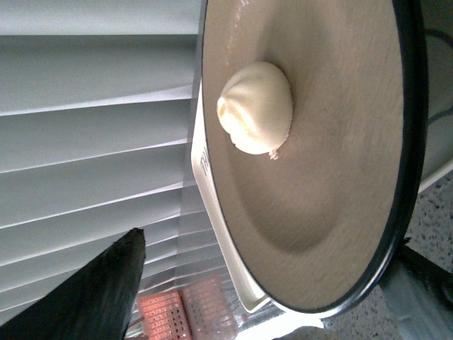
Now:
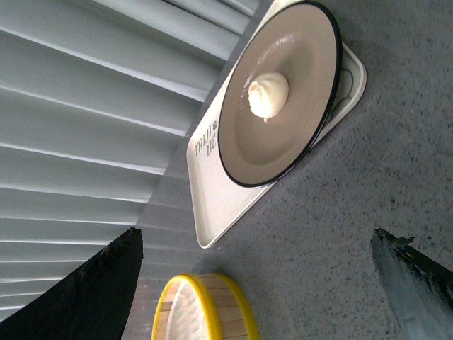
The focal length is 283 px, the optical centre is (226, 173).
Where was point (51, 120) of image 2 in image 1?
[33, 183]
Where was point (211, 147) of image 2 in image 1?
hidden
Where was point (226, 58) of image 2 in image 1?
[196, 30]
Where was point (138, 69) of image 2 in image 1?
[87, 99]
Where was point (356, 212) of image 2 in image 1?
out of view
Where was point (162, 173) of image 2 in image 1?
[181, 186]
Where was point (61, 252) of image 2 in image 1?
hidden
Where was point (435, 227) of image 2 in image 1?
out of view
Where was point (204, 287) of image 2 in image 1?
out of view
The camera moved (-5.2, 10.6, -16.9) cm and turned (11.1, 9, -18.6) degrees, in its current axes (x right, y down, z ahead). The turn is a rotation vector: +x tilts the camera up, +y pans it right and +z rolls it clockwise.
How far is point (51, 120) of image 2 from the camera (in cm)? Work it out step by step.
In image 1: (33, 183)
Lens distortion: small
Corrected for the turn = (33, 183) rotated by (-11.1, -9, 18.6) degrees = (-42, 164)
Disparity in x = -42 − 51 = -93 px
Pixels from centre = -42 − 226 = -268 px
Depth = (focal length × move right − pixels from centre × move ahead) ÷ disparity = (283 × (-5.2) − (-268) × (-16.9)) ÷ (-93) = (-1471.6 − 4529.2) ÷ (-93) = -6000.8 ÷ (-93) = 64.5 cm
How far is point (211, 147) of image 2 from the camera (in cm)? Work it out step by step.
In image 1: hidden, so can't triangulate
Depth ≈ 55.0 cm
